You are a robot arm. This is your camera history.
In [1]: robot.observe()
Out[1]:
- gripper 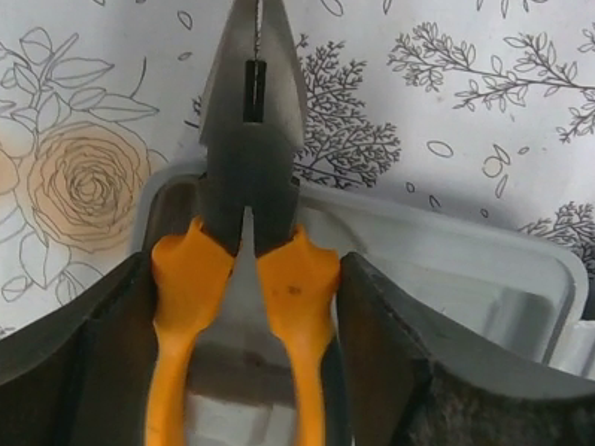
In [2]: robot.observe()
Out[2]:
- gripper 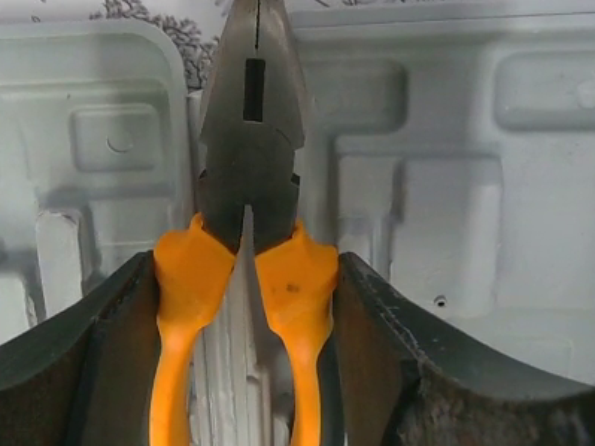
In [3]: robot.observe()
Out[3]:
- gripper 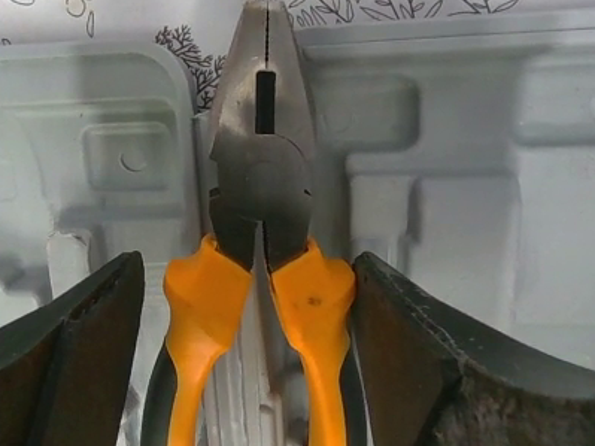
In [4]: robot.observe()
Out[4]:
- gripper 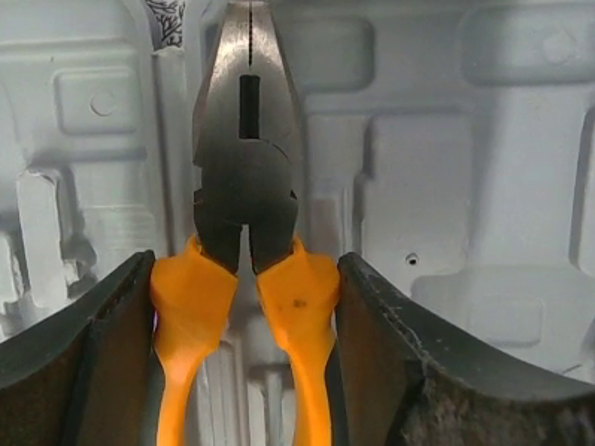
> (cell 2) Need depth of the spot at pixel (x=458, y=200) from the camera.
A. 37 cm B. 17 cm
B. 17 cm
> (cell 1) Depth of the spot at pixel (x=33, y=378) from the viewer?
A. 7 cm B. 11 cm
A. 7 cm
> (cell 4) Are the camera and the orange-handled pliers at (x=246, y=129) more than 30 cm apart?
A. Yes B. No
B. No
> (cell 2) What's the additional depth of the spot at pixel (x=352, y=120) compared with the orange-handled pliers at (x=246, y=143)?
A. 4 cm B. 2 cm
A. 4 cm
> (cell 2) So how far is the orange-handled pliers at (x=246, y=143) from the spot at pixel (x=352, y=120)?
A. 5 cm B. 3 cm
A. 5 cm
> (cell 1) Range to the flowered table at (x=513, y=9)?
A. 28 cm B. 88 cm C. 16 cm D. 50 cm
C. 16 cm
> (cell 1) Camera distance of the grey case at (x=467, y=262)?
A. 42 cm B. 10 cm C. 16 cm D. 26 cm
C. 16 cm
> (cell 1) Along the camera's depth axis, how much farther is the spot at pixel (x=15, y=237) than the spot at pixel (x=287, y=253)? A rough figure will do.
3 cm
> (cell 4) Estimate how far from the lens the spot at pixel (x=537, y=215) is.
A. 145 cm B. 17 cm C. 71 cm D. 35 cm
B. 17 cm
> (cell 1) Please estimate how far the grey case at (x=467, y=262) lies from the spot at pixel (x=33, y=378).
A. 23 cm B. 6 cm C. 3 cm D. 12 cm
D. 12 cm
